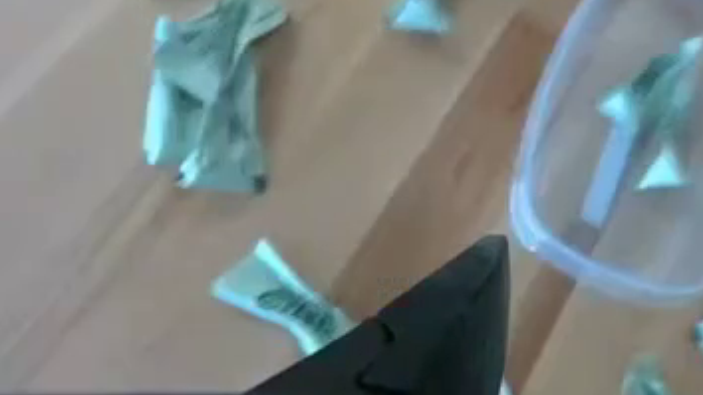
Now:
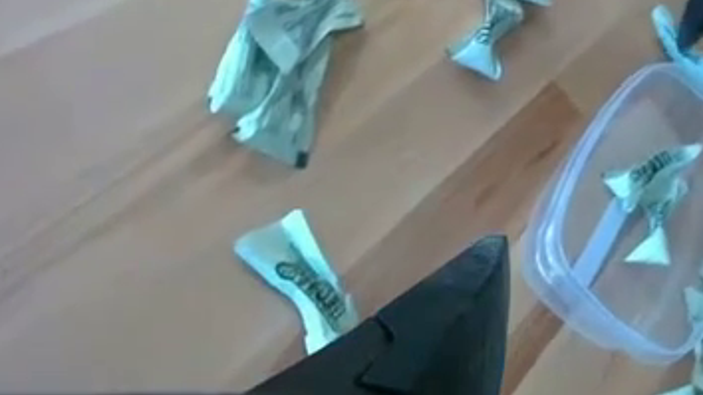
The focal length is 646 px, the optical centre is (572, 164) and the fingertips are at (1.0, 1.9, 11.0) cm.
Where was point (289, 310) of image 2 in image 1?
[284, 337]
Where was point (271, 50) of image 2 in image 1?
[189, 85]
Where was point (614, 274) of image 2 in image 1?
[628, 208]
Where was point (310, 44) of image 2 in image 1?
[231, 63]
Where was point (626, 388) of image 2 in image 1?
[662, 323]
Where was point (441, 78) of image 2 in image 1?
[388, 50]
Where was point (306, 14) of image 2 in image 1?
[216, 34]
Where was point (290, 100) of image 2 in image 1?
[228, 128]
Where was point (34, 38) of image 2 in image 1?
out of view
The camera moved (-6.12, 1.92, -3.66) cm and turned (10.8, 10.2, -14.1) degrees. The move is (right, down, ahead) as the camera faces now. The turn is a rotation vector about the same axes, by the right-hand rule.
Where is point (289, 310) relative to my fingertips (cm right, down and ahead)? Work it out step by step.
Match in image 1: (284, 337)
Lens distortion: small
Without the rotation = (284, 337) rotated by (-10.8, -10.2, 14.1) degrees = (49, 396)
Disparity in x = 49 - 289 = -240 px
Pixels from centre = 49 - 572 = -523 px
Depth = (focal length × move right - pixels from centre × move ahead) / disparity = (646 × (-6.12) - (-523) × (-3.66)) / (-240) = (-3953.52 - 1914.18) / (-240) = -5867.7 / (-240) = 24.4 cm
Right of the camera = (x - centre x) × depth / focal length = (289 - 572) × 24.4 / 646 = -10.7 cm
Down from the camera = (y - centre y) × depth / focal length = (310 - 164) × 24.4 / 646 = 5.5 cm
Offset = (right, down, depth) - fingertips = (-10.7, 5.5, 24.4) - (1.0, 1.9, 11.0) = (-11.7, 3.6, 13.4) cm
Between the fingers? no
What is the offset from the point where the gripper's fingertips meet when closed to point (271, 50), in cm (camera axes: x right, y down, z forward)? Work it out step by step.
Match in image 1: (189, 85)
Lens distortion: small
Without the rotation = (189, 85) rotated by (-10.8, -10.2, 14.1) degrees = (45, 88)
Disparity in x = 45 - 271 = -226 px
Pixels from centre = 45 - 572 = -527 px
Depth = (focal length × move right - pixels from centre × move ahead) / disparity = (646 × (-6.12) - (-527) × (-3.66)) / (-226) = (-3953.52 - 1928.82) / (-226) = -5882.34 / (-226) = 26.0 cm
Right of the camera = (x - centre x) × depth / focal length = (271 - 572) × 26.0 / 646 = -12.1 cm
Down from the camera = (y - centre y) × depth / focal length = (50 - 164) × 26.0 / 646 = -4.6 cm
Offset = (right, down, depth) - fingertips = (-12.1, -4.6, 26.0) - (1.0, 1.9, 11.0) = (-13.1, -6.5, 15.0) cm
Between the fingers? no
